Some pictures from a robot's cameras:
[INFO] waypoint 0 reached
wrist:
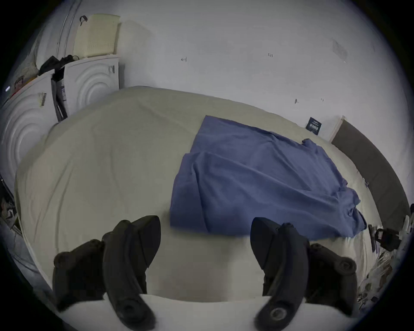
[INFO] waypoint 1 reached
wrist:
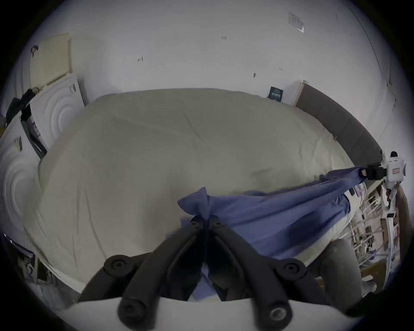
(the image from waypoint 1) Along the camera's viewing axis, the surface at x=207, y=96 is 700 millimeters out.
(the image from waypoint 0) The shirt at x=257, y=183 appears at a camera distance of 218 millimeters.
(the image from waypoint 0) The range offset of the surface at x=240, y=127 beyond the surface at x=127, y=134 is 119 millimeters.
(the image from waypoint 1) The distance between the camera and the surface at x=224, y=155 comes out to 343 millimeters.
